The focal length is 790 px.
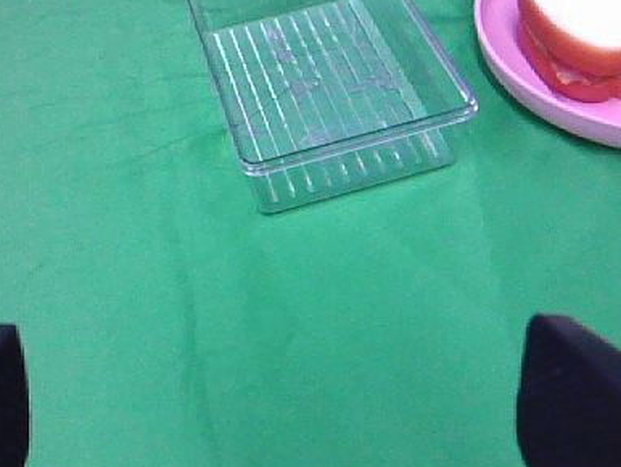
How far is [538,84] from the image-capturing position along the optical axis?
491mm

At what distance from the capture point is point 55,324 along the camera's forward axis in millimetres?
415

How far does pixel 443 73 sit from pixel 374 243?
0.106 meters

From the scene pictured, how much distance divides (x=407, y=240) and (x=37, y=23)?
1.074 ft

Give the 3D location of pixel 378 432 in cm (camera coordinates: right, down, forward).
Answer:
(3.1, 9.0, 37.4)

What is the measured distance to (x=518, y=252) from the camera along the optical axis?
0.427 m

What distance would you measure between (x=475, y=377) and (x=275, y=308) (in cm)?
10.3

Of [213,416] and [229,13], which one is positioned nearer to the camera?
[213,416]

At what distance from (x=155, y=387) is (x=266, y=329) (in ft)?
0.201

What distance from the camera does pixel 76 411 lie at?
15.22 inches

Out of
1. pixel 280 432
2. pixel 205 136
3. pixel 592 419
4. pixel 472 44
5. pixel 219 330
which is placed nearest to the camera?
pixel 592 419

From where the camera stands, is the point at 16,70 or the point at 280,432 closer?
the point at 280,432

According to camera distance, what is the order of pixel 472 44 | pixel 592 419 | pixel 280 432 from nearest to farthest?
pixel 592 419
pixel 280 432
pixel 472 44

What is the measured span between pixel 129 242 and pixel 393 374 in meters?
0.164

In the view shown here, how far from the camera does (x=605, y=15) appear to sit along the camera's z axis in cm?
45.8

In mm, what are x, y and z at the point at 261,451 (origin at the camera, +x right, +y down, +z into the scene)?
(-23, 98, 371)

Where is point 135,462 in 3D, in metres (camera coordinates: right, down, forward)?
(-0.080, 0.104, 0.371)

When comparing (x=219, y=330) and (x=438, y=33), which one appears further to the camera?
(x=438, y=33)

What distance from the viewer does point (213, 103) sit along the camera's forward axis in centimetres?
50.7

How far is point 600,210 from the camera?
0.441m

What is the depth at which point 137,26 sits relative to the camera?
56.0cm

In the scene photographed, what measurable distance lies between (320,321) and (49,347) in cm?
14.0

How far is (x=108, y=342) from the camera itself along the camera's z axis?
0.407m
